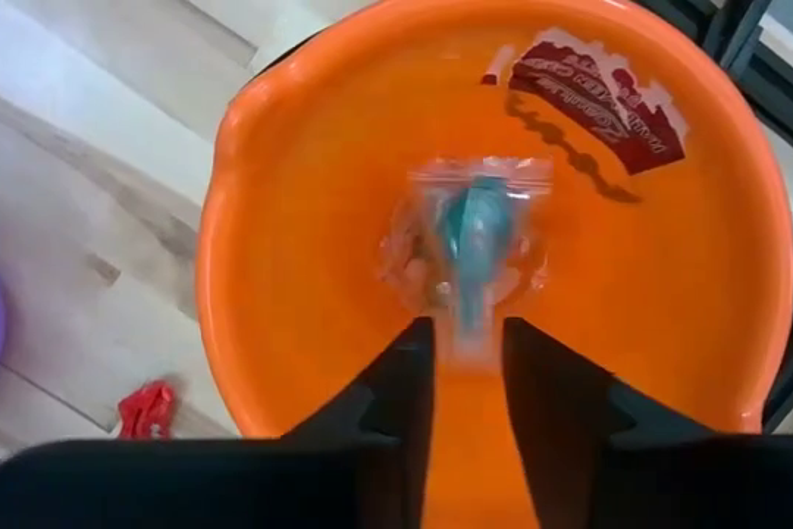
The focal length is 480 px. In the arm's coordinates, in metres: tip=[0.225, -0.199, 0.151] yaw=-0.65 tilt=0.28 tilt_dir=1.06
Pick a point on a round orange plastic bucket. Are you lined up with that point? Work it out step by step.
Round orange plastic bucket: at (564, 81)
Spot straight below the gripper: (464, 270)
Offset right in the picture ≈ 0.030 m
Offset up in the picture ≈ 0.074 m
Picture right, in the arm's axes = (cos(yaw), sin(yaw)) = (cos(-0.65), sin(-0.65)) = (0.796, -0.605)
Picture up, in the arm's axes = (-sin(yaw), cos(yaw)) = (0.605, 0.796)
Move = offset right × picture right + offset up × picture up = 0.030 × (0.796, -0.605) + 0.074 × (0.605, 0.796) = (0.069, 0.041) m
New position = tip + move = (0.225, -0.199) + (0.069, 0.041) = (0.294, -0.158) m
Distance to move = √(0.069² + 0.041²) = 0.080 m
Lined up (within 0.02 m)? 0.080 ≥ 0.02, so no
